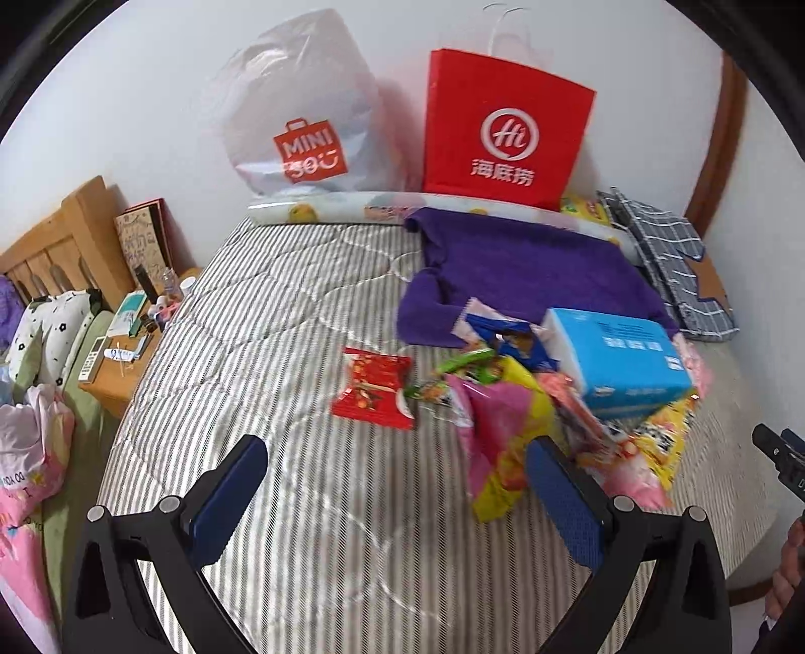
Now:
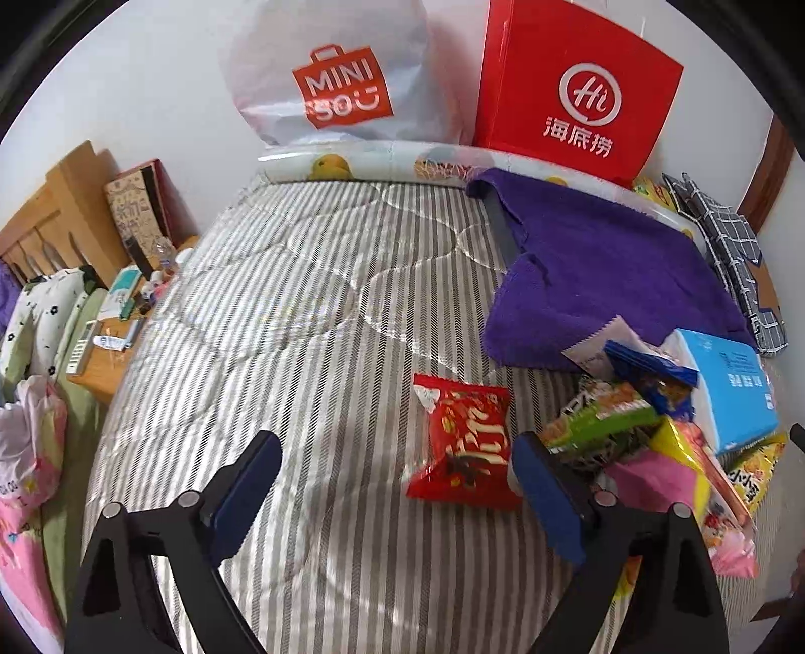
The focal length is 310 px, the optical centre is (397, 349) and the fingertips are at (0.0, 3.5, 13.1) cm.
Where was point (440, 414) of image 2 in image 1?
[355, 365]
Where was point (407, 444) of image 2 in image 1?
[340, 390]
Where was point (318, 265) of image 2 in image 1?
[291, 286]
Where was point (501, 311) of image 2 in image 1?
[405, 308]
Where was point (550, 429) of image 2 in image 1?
[432, 376]
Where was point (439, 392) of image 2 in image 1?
[358, 355]
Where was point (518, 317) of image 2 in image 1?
[417, 311]
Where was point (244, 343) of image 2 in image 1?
[240, 335]
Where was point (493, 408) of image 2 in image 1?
[392, 363]
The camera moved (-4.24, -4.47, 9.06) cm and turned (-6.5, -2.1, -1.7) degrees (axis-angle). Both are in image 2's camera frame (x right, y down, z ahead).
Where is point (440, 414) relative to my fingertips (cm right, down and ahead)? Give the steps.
Same point in image 1: (355, 365)
Lens distortion: small
Corrected for the turn = (355, 365) rotated by (6.5, 2.1, 1.7) degrees = (367, 329)
Disparity in y = 329 − 414 = -85 px
Pixels from centre = 329 − 349 = -20 px
Depth = (focal length × move down − pixels from centre × move ahead) / disparity = (310 × (-4.47) − (-20) × 9.06) / (-85) = (-1385.7 − (-181.2)) / (-85) = -1204.5 / (-85) = 14.2 cm
Right of the camera = (x − centre x) × depth / focal length = (440 − 397) × 14.2 / 310 = 2.0 cm
Down from the camera = (y − centre y) × depth / focal length = (414 − 349) × 14.2 / 310 = 3.0 cm
From the fingertips = (right, down, depth) − fingertips = (2.0, 3.0, 14.2) − (0.0, 3.5, 13.1) = (2.0, -0.5, 1.1) cm
Is that point where the fingertips would close? maybe
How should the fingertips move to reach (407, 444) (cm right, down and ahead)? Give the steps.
Same point in image 1: (340, 390)
Lens distortion: small
Corrected for the turn = (340, 390) rotated by (6.5, 2.1, 1.7) degrees = (351, 353)
Disparity in y = 353 − 444 = -91 px
Pixels from centre = 353 − 349 = 4 px
Depth = (focal length × move down − pixels from centre × move ahead) / disparity = (310 × (-4.47) − 4 × 9.06) / (-91) = (-1385.7 − 36.24) / (-91) = -1421.94 / (-91) = 15.6 cm
Right of the camera ≈ 0.5 cm
Down from the camera ≈ 5.0 cm
From the fingertips = (right, down, depth) − fingertips = (0.5, 5.0, 15.6) − (0.0, 3.5, 13.1) = (0.5, 1.5, 2.5) cm
Is that point where the fingertips would close? no
